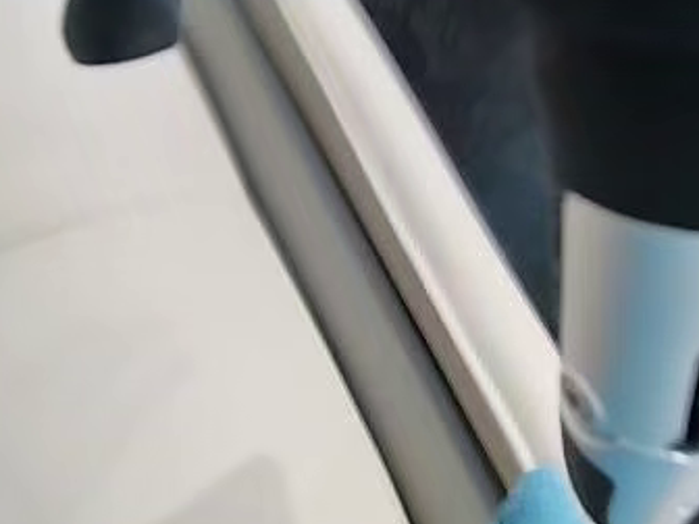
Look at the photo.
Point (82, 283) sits 403 mm from the camera.
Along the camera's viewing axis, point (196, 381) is 398 mm out.
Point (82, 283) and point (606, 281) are 386 mm apart.
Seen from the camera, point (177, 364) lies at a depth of 398 mm.
